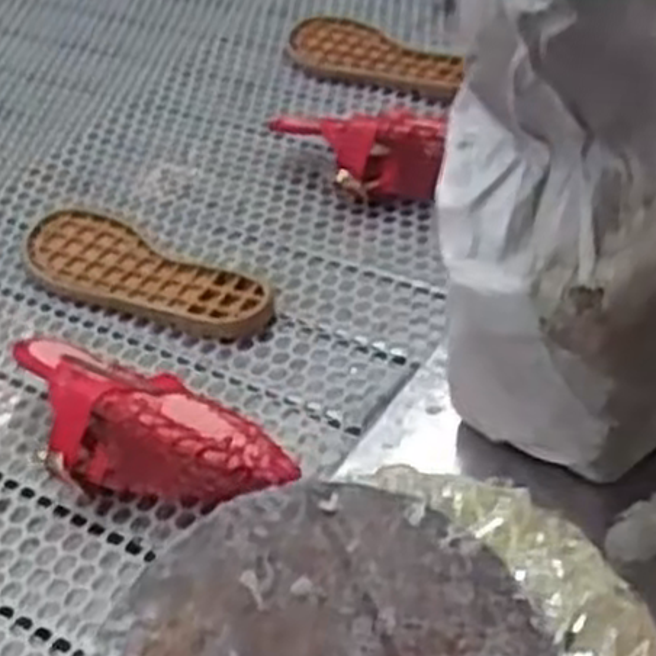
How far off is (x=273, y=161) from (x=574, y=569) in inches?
20.36

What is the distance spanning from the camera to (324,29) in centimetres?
102.9

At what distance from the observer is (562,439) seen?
0.57m

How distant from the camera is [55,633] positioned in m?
0.60

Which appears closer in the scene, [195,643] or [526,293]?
[195,643]

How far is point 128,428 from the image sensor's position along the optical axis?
622 mm

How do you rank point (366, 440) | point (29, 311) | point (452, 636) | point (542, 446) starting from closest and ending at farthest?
point (452, 636), point (542, 446), point (366, 440), point (29, 311)

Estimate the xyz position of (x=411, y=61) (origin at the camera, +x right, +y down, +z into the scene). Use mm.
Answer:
(72, -231, 988)

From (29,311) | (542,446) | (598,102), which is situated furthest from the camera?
(29,311)

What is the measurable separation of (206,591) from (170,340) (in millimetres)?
300

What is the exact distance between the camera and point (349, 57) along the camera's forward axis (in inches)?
39.65

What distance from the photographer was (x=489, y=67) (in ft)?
1.67

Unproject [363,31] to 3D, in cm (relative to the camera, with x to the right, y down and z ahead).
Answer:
(3.1, -26.2, 100.9)

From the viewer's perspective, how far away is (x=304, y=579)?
1.589 ft

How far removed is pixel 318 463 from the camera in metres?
0.67

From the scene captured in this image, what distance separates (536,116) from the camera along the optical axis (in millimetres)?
523

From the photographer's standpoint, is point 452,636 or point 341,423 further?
point 341,423

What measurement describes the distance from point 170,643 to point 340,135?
45.8cm

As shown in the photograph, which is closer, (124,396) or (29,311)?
(124,396)

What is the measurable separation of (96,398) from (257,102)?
41.2 centimetres

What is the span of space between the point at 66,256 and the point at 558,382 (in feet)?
1.36

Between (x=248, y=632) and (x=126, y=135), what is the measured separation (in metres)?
0.58

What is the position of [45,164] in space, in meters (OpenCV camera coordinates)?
(-0.232, -0.134, 0.940)
